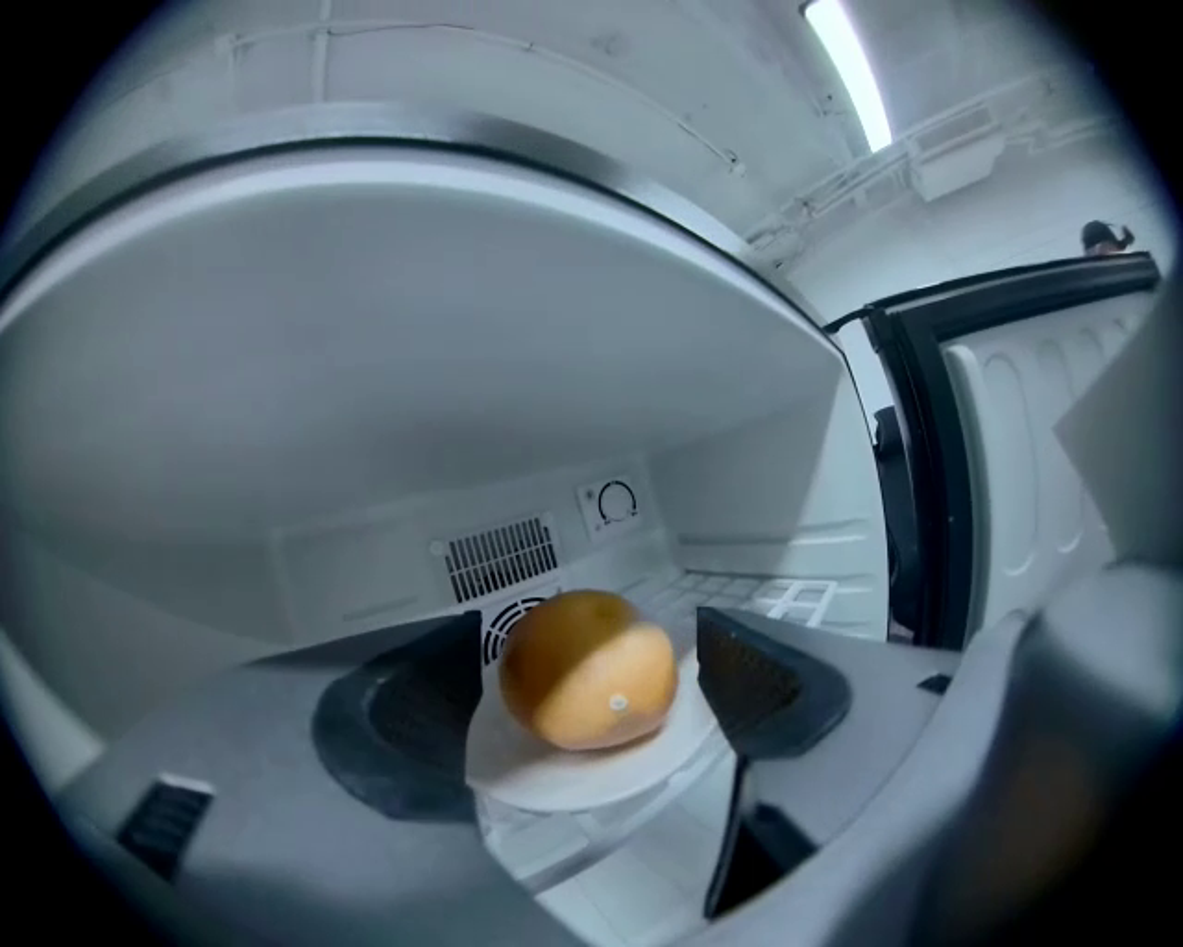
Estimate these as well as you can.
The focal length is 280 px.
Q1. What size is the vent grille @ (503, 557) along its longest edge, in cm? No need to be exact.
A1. 9 cm

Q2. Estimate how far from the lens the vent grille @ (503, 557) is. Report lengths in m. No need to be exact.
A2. 0.22 m

